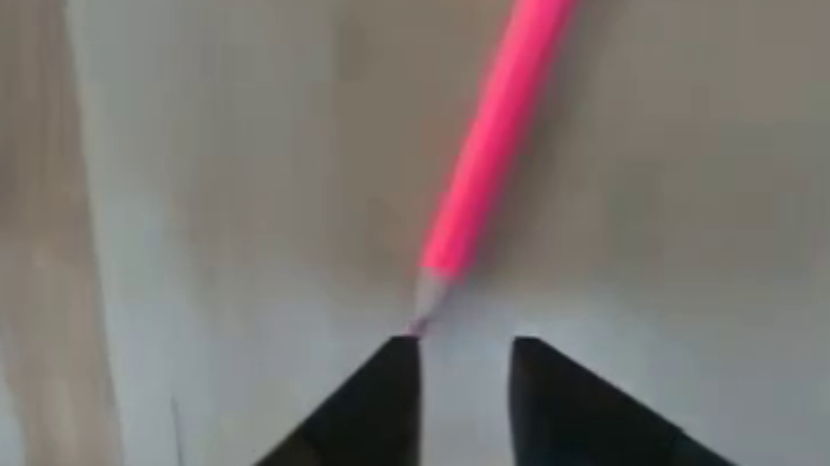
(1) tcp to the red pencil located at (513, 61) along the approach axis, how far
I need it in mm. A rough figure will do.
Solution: 32 mm
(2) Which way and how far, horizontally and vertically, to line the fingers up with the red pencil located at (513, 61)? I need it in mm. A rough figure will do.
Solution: right by 7 mm / up by 41 mm
